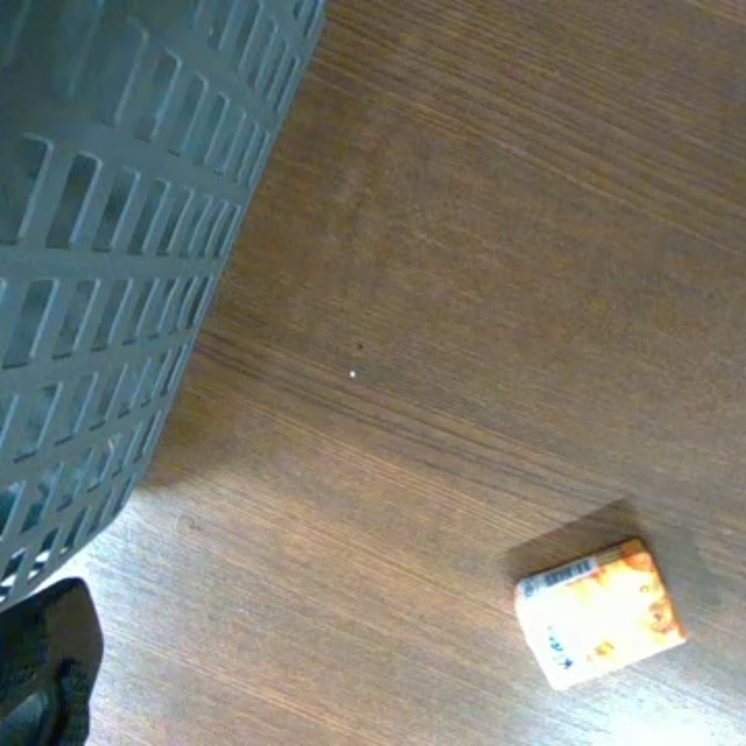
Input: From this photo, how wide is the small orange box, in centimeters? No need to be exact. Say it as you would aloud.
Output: Eight centimetres
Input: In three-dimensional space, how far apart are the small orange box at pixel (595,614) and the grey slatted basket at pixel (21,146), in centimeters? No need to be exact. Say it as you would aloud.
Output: Thirty-two centimetres
